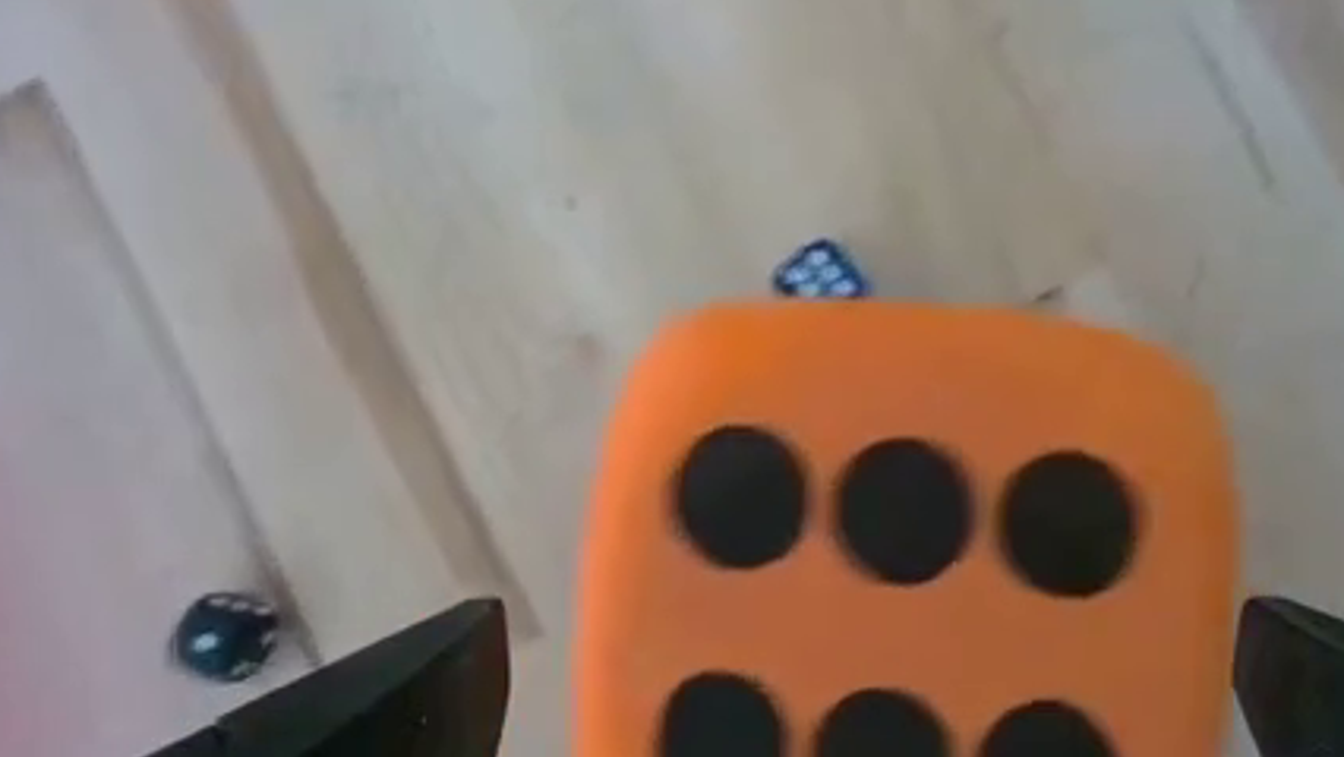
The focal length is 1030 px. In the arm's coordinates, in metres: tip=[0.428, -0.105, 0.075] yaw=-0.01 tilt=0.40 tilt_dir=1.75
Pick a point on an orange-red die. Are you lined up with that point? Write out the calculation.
Orange-red die: pixel (894, 638)
Where the gripper would land: (882, 627)
Offset right in the image ~ 0.001 m
Offset up in the image ~ -0.001 m
Image right, in the arm's axes = (cos(yaw), sin(yaw)) = (cos(-0.01), sin(-0.01)) = (1.000, -0.010)
Image up, in the arm's axes = (-sin(yaw), cos(yaw)) = (0.010, 1.000)
Move = offset right * image right + offset up * image up = 0.001 * (1.000, -0.010) + (-0.001) * (0.010, 1.000) = (0.001, -0.001) m
Goal = tip + move = (0.428, -0.105) + (0.001, -0.001) = (0.429, -0.106) m
Length of the move = sqrt(0.001**2 + (-0.001)**2) = 0.001 m
Lined up (within 0.02 m)? 0.001 < 0.02, so yes
